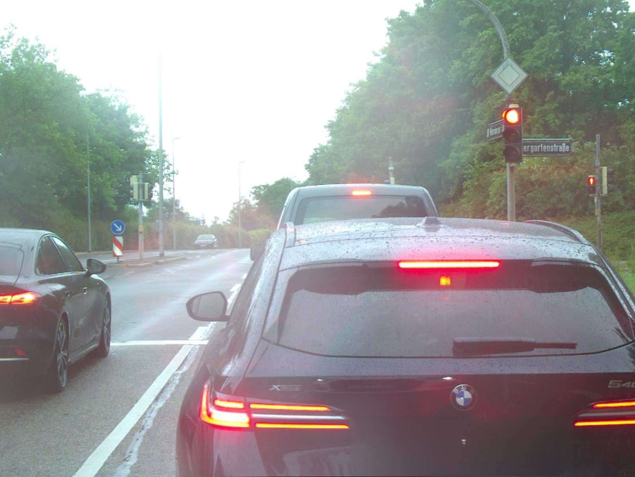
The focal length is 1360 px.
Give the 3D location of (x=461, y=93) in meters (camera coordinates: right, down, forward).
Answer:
(6.90, -6.87, 64.95)

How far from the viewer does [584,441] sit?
13.7 ft

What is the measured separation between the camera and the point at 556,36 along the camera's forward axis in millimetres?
58150

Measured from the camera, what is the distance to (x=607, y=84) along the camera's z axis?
61.2 m

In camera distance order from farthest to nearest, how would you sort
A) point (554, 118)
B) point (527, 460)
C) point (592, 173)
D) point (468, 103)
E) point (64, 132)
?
point (64, 132) → point (468, 103) → point (554, 118) → point (592, 173) → point (527, 460)

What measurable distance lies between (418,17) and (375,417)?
209 ft

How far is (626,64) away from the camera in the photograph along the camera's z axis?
175 ft

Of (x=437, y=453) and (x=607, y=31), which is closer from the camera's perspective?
(x=437, y=453)

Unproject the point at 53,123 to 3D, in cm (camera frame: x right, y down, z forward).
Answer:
(-1534, -662, 7921)

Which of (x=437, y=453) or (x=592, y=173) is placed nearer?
(x=437, y=453)

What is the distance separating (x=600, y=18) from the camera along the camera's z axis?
2388 inches

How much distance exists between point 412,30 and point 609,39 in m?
13.0

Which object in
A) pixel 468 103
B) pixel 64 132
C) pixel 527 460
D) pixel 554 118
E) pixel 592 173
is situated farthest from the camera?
pixel 64 132

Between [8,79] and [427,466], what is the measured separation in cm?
7838

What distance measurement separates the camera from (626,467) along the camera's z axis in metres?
4.18

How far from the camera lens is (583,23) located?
198 feet

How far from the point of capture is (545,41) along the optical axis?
2320 inches

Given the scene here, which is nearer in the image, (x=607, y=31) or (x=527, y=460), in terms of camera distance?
(x=527, y=460)

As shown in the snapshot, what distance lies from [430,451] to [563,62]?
5727 centimetres

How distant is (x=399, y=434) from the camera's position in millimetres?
4186

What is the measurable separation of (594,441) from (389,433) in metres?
0.63

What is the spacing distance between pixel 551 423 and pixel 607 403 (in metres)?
0.18

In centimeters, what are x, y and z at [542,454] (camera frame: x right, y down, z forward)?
(68, 65, 412)
